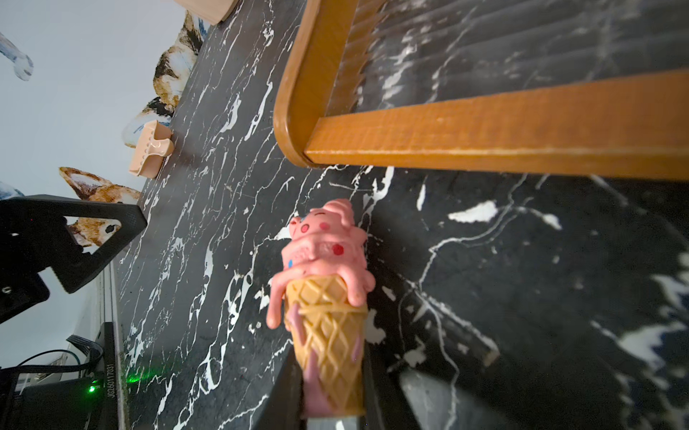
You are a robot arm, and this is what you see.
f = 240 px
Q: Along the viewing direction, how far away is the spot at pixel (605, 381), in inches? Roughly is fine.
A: 2 inches
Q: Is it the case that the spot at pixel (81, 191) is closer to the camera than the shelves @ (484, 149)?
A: nope
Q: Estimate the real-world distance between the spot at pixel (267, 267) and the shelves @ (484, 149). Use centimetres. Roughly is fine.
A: 12 centimetres
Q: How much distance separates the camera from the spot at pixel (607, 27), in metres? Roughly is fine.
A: 0.07 metres
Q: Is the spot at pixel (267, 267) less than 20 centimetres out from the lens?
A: yep
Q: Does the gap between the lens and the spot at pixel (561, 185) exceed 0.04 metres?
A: yep
